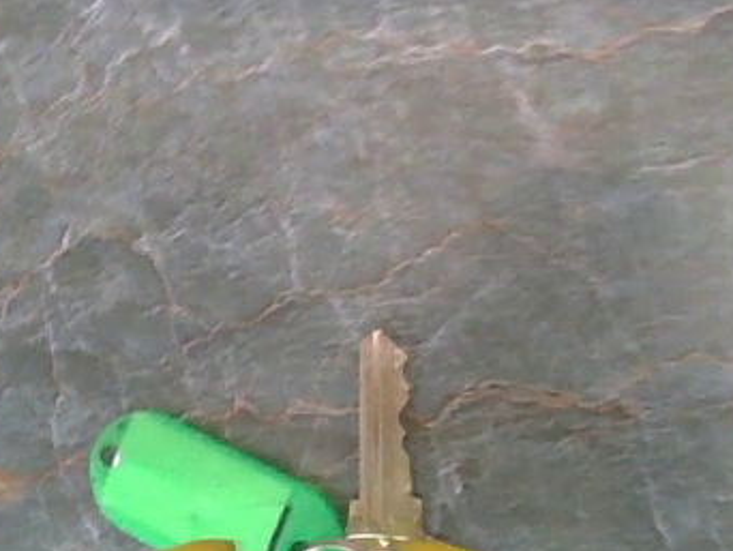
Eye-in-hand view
the green-tagged key at pixel column 380, row 427 to the spot at column 723, row 97 dist	73 mm
the green-tagged key at pixel column 380, row 427 range from camera	137 mm
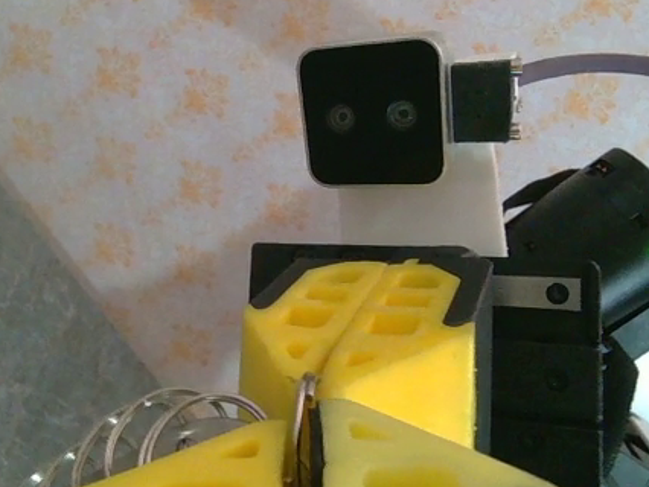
the spot at column 142, row 120 to the spot at column 153, row 184 dist	68 mm
the spot at column 316, row 361 range from camera	109 mm
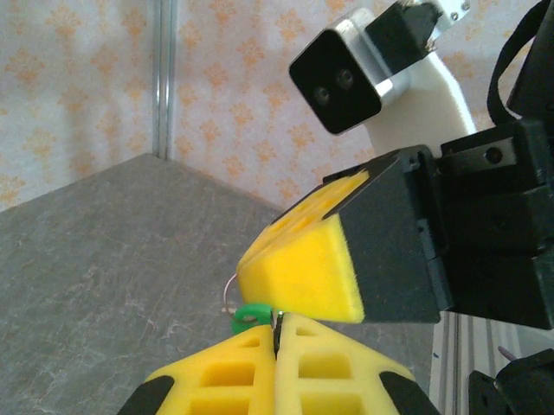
the spot at column 147, row 18 to the key at pixel column 251, row 315 dist	737 mm
the key at pixel column 251, row 315 range from camera	113 mm
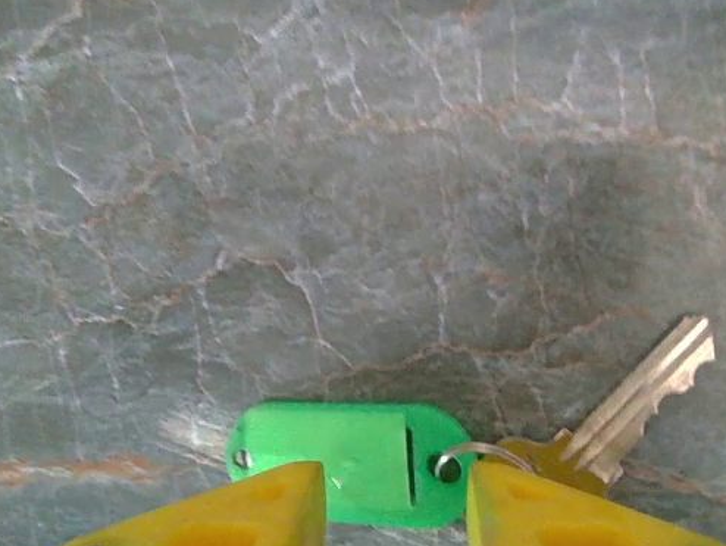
the spot at column 399, row 212 to the grey table at pixel column 360, row 128 dist	16 mm
the grey table at pixel column 360, row 128 range from camera	101 mm
